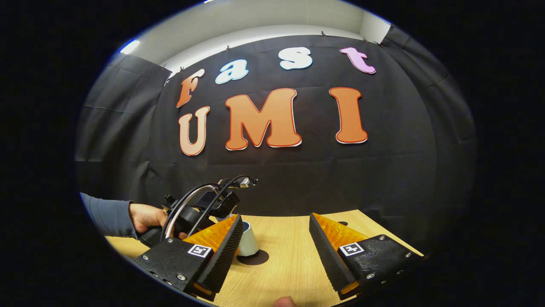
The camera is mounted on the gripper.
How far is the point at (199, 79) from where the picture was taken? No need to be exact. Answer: 77 cm
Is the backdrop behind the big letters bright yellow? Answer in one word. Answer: No
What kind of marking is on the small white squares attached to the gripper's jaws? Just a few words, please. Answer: Black-and-white square marker patterns
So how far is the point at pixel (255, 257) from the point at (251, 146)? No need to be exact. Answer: 51 cm
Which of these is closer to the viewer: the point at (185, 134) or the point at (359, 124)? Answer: the point at (359, 124)
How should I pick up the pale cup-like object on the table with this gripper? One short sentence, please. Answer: Center it between the two jaws and close them gently around its sides.
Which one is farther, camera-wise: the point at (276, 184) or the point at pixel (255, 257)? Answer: the point at (276, 184)
